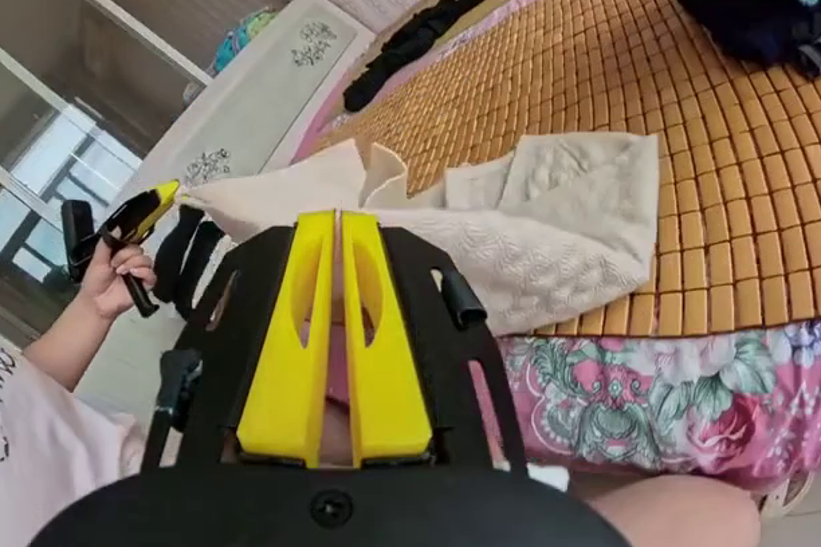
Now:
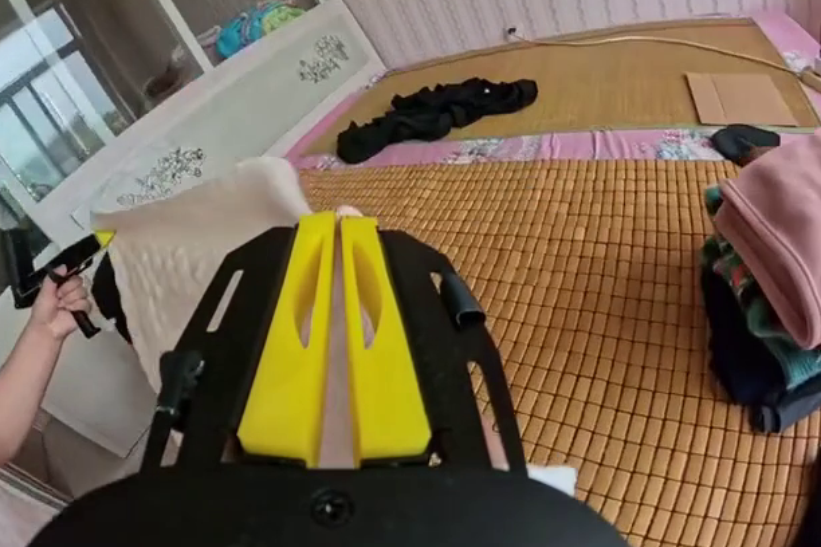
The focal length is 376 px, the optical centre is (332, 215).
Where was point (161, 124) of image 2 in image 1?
[181, 137]
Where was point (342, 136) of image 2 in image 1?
[346, 92]
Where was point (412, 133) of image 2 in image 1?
[403, 59]
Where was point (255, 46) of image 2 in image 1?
[246, 51]
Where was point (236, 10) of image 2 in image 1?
[224, 34]
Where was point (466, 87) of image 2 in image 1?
[439, 5]
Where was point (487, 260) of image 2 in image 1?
[483, 101]
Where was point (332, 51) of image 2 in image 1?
[318, 34]
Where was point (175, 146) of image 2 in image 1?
[199, 152]
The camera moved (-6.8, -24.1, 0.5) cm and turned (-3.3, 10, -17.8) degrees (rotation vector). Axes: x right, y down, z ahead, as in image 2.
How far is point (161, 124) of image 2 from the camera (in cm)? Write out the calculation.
In image 1: (181, 137)
Lens distortion: too large to triangulate
Depth by eye ≈ 121.0 cm
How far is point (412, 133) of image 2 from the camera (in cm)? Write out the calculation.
In image 1: (403, 59)
Lens distortion: too large to triangulate
Depth by eye ≈ 110.5 cm
